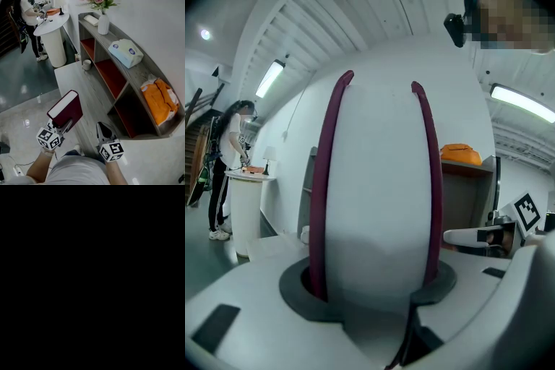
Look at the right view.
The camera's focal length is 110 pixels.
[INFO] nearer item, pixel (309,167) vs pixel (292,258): Pixel (292,258).
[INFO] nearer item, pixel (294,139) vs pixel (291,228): Pixel (291,228).
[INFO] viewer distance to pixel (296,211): 830 mm.
